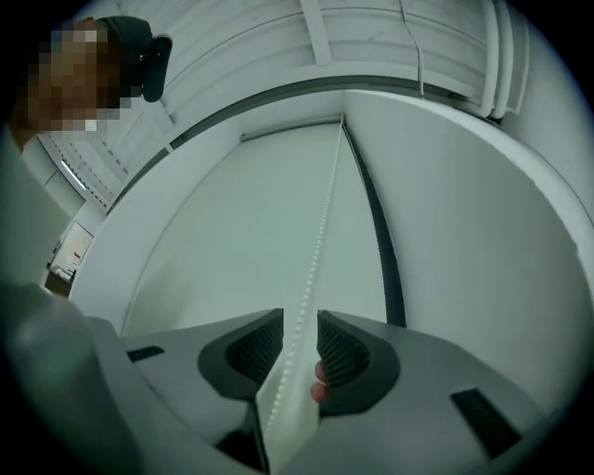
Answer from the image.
Along the viewing direction, how far away is pixel (278,121)?
A: 10 inches
B: 18 inches
C: 5 inches
D: 33 inches
D: 33 inches
Find the distance between pixel (316,109) and the camera.
A: 30 inches
B: 141 inches
C: 308 inches
D: 65 inches
A: 30 inches
Given 75 inches, is pixel (246,115) nearer the camera than that?
A: Yes
B: No
A: Yes
Give an estimate of the distance between pixel (278,121) and pixel (246,115).
A: 7 inches
B: 3 inches
C: 11 inches
D: 5 inches
C: 11 inches
